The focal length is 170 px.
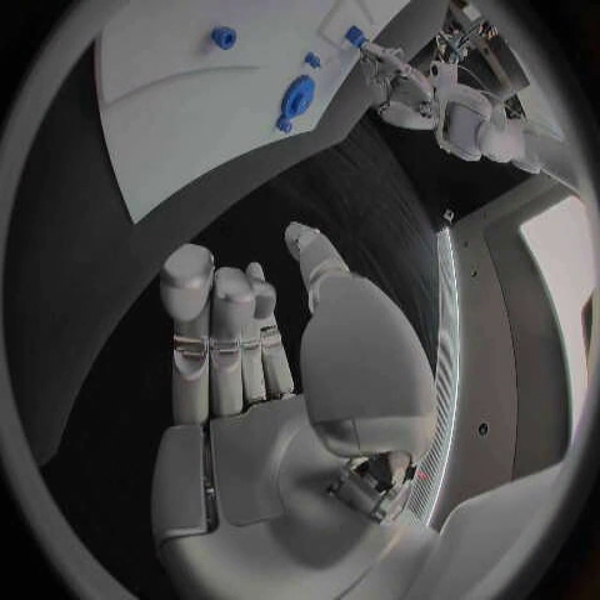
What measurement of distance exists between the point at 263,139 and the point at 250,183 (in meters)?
0.11

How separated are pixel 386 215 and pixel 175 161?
1.70 m

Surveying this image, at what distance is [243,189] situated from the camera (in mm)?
312

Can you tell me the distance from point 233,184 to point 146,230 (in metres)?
0.16

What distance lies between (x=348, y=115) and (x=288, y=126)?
405mm

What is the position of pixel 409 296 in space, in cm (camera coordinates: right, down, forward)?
(101.7, -1.7, 130.1)

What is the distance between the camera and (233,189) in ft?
0.92

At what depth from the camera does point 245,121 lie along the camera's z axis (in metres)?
0.16

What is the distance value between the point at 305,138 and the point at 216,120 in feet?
1.00

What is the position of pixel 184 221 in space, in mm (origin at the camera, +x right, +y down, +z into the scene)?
(-172, -96, 219)

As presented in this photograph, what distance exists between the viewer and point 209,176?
197 millimetres

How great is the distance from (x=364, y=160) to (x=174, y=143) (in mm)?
1842

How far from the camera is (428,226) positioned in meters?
1.97

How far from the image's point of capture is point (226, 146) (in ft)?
0.57

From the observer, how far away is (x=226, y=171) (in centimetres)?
22.4

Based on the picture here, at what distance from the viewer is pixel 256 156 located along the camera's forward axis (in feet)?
0.85

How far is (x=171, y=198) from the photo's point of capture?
0.536ft

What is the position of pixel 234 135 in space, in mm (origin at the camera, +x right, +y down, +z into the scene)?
(-76, -165, 167)
